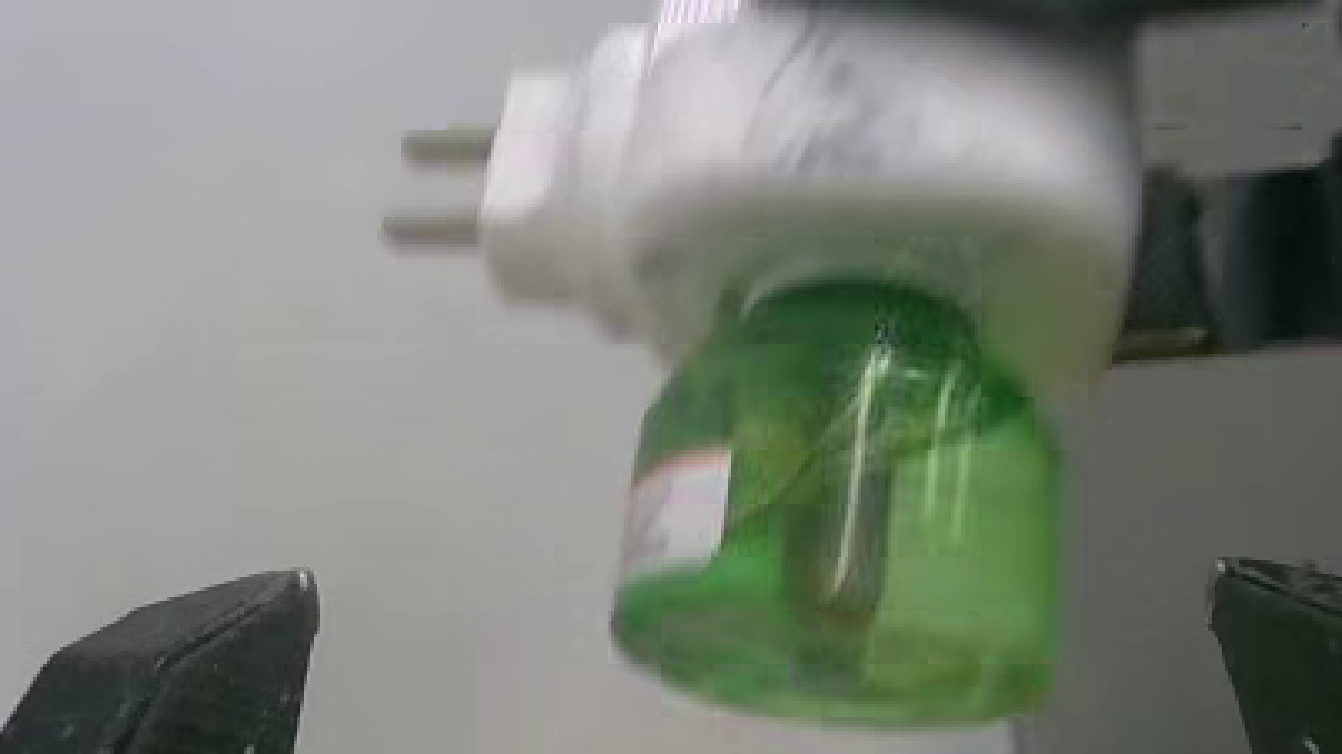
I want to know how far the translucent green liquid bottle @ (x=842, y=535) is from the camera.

4.1 inches

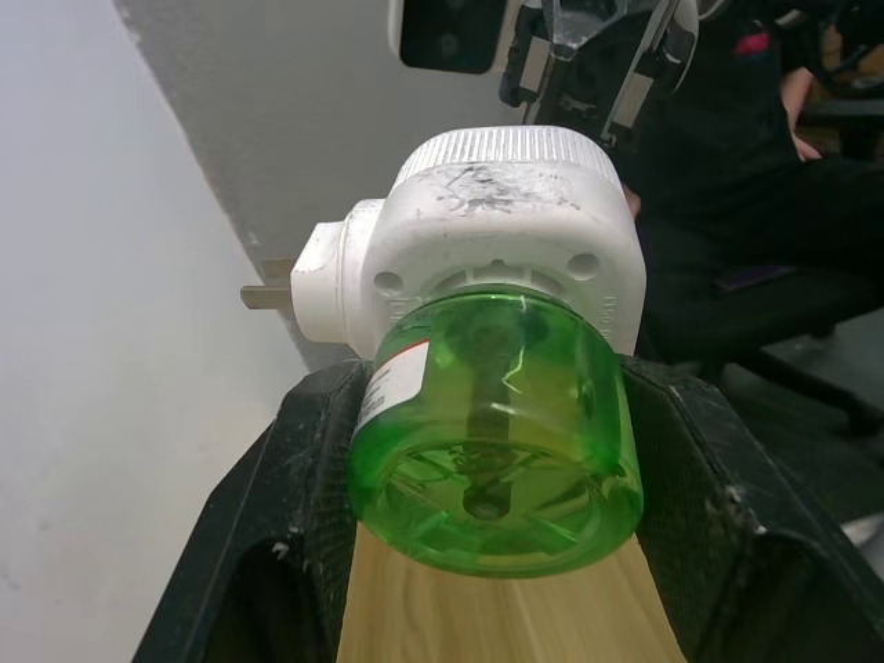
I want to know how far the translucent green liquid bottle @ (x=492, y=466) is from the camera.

2.7 inches

